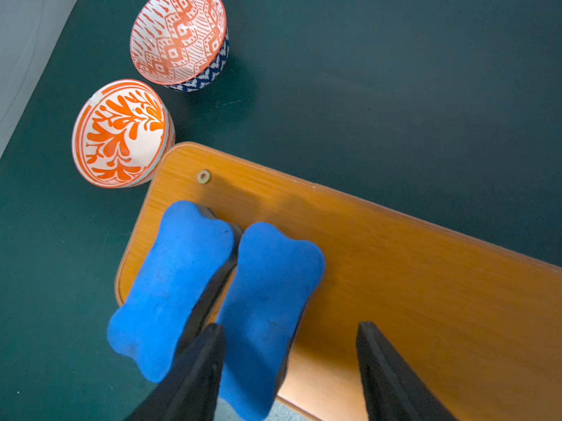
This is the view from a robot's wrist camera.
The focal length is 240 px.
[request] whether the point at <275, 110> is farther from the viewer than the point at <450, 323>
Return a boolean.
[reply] True
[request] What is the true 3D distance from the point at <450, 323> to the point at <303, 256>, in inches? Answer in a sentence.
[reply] A straight line from the point at <450, 323> to the point at <303, 256> would be 2.7 inches long.
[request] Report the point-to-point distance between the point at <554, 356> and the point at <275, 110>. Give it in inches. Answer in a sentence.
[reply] In the real scene, the point at <554, 356> and the point at <275, 110> are separated by 11.2 inches, point to point.
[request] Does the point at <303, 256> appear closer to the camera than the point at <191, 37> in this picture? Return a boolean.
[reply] True
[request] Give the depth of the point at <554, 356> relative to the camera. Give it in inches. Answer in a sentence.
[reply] The distance between the camera and the point at <554, 356> comes out to 3.7 inches.
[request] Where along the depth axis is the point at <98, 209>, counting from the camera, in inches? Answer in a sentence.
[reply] From the viewpoint of this photo, the point at <98, 209> is 12.5 inches away.
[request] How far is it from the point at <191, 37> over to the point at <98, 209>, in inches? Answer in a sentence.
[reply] In the real scene, the point at <191, 37> and the point at <98, 209> are separated by 9.6 inches, point to point.
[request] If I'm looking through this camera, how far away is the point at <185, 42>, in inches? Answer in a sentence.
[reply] The point at <185, 42> has a depth from the camera of 11.9 inches.
